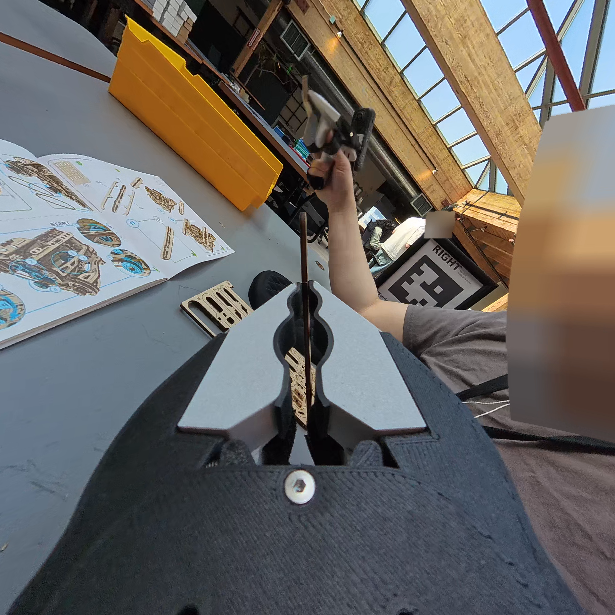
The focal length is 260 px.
### Find the real distance, not the image one, between the surface at column 313, row 226 and the yellow bin located at column 186, row 113.
(A) 226.4 centimetres (B) 118.1 centimetres
A

### How much depth separates the open booklet located at column 100, row 239 from the yellow bin located at column 186, row 113?
(A) 22.0 centimetres (B) 34.9 centimetres
A

### I'm checking: the thin wooden sheet located at column 303, row 253 further than 7.3 centimetres from the camera?
(A) Yes (B) No
A

### What's the z-distance of the surface at column 235, row 445 from the camera?
(A) 1.8 centimetres (B) 0.9 centimetres (C) 6.0 centimetres (D) 3.3 centimetres
C

